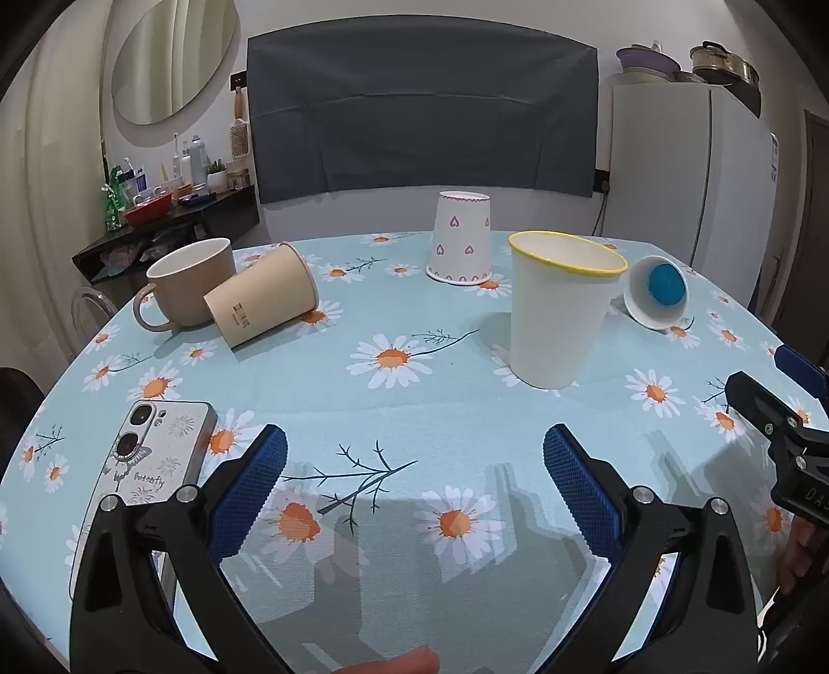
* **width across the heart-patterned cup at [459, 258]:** 5.9 centimeters
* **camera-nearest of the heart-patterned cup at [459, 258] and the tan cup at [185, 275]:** The tan cup
